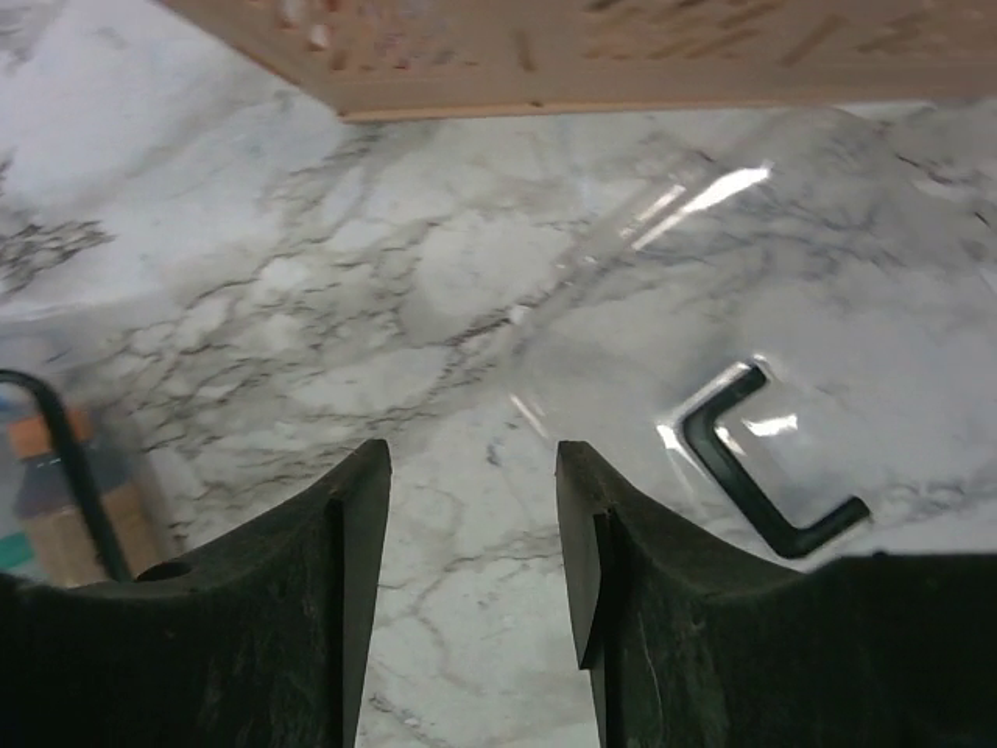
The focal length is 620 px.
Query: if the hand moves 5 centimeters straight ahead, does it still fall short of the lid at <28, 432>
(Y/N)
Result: Y
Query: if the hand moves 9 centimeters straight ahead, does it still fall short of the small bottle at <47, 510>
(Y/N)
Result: N
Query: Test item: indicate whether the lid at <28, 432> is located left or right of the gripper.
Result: Left, that's it.
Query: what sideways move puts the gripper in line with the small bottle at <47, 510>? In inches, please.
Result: For the small bottle at <47, 510>: 7.4 inches left.
